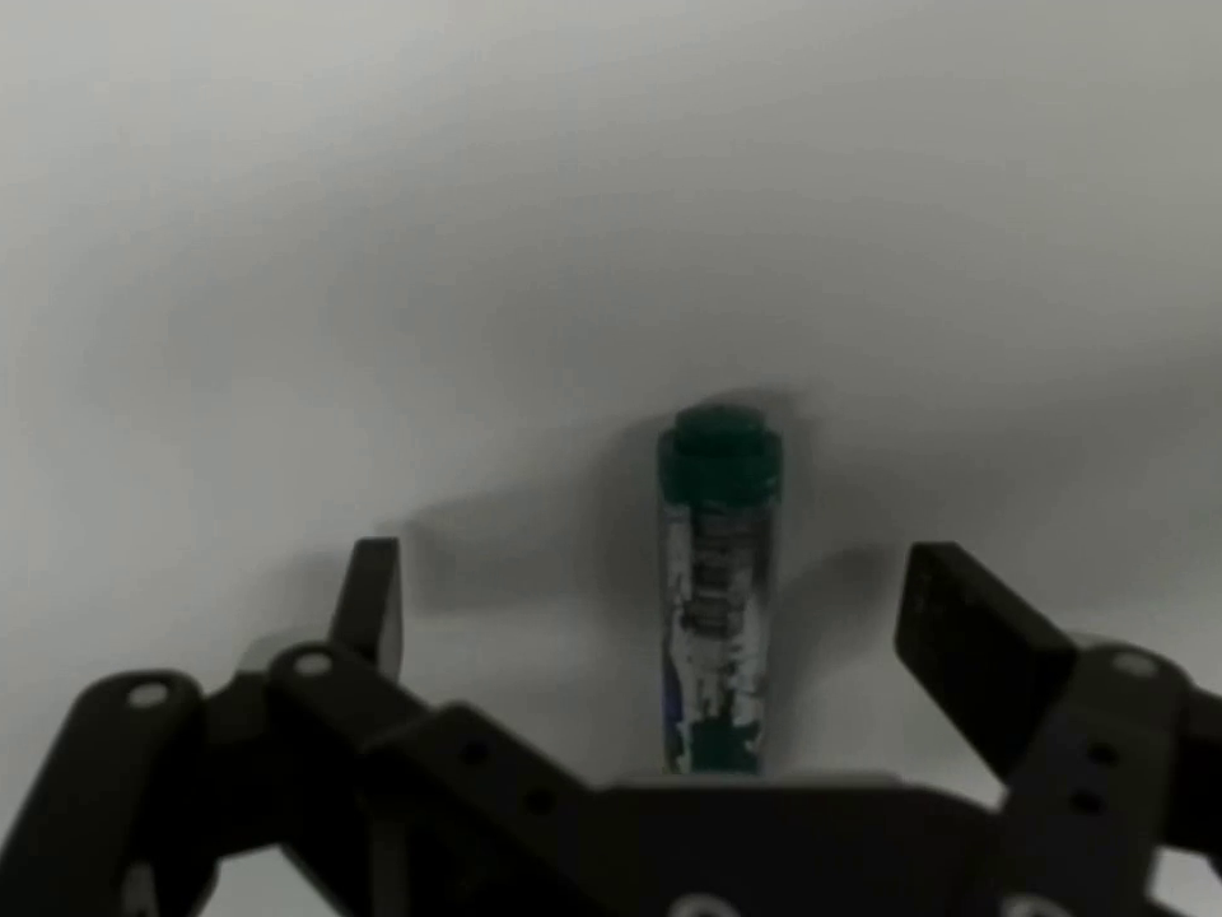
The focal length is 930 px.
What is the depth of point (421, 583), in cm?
17.0
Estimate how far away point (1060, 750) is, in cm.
9.2
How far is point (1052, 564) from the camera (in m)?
0.166
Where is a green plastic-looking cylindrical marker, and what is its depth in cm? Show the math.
Position in the image: (722, 443)
Opposite edges: (663, 588), (770, 588)
Size in pixels = 770 - 663 = 107 px
True size ≈ 1.7 cm
Distance from the camera = focal length * true size / size in pixels = 930 * 1.7 / 107 = 14.8 cm
